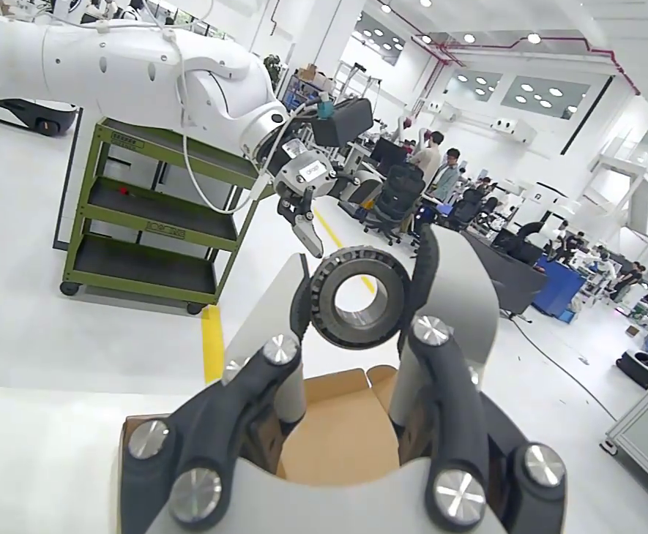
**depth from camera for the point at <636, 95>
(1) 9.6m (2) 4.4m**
(2) 4.4m

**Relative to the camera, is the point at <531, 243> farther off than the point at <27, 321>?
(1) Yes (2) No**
(1) Yes

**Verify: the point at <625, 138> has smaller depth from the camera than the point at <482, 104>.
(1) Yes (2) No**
(1) Yes

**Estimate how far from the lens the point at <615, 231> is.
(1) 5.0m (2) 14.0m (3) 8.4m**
(1) 5.0m

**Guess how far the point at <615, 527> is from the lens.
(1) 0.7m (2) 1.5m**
(2) 1.5m

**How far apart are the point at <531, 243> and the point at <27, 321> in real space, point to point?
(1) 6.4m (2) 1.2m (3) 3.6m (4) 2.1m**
(3) 3.6m

